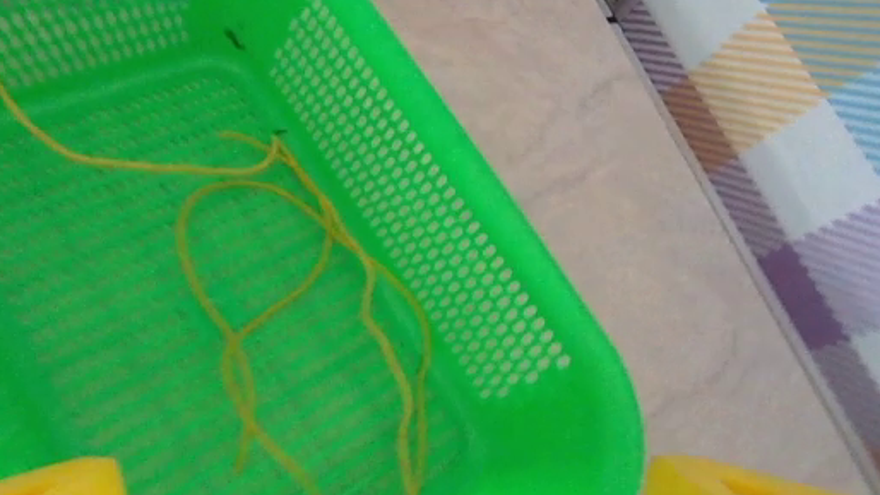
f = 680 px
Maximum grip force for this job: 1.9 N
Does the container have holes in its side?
Yes, it does.
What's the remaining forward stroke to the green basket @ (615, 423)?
17.0 centimeters
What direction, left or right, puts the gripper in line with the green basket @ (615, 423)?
right
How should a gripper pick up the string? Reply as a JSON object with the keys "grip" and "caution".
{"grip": "pinch a loose strand gently and lift slowly", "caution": "avoid snagging it in the holes of the basket"}
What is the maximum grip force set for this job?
1.9 N
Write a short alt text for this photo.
A yellow string lies loosely in a green plastic basket beside a patterned cloth.
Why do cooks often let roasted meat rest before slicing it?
Resting helps the meat keep more of its juices when it is cut.
